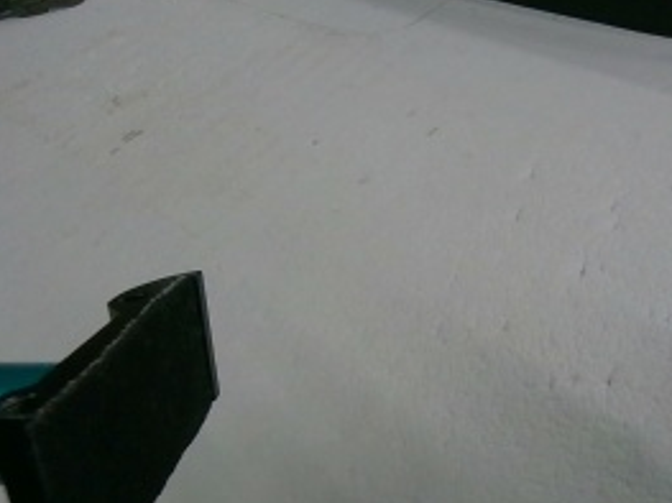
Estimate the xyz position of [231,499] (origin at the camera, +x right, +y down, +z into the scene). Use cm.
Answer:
(-2.4, 5.7, 13.0)

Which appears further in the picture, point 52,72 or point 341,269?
point 52,72

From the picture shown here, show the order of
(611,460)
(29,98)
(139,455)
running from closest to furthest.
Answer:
(139,455) → (611,460) → (29,98)

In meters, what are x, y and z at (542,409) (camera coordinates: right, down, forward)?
(0.048, 0.037, 0.123)

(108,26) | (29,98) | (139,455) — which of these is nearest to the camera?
(139,455)

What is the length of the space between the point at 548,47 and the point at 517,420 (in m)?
0.160

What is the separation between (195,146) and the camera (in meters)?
0.228

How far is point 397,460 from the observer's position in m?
0.125

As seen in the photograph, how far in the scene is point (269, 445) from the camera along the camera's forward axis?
0.136 meters

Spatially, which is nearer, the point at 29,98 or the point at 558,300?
the point at 558,300

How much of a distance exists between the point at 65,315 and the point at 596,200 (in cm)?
16.7

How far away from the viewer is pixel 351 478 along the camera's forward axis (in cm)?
12.6

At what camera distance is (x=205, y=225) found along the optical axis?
0.196 metres

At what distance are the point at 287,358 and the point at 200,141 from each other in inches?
4.48

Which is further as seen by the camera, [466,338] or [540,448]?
[466,338]

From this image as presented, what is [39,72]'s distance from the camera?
30.6cm

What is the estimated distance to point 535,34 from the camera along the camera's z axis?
0.226 metres

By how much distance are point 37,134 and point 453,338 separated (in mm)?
214

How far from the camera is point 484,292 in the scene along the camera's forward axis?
0.488ft

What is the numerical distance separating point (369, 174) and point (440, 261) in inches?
1.87

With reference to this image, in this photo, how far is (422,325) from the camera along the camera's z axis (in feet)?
0.483

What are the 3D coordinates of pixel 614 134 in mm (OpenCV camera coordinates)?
(93, -40, 176)

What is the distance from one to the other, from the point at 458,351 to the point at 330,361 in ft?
0.110
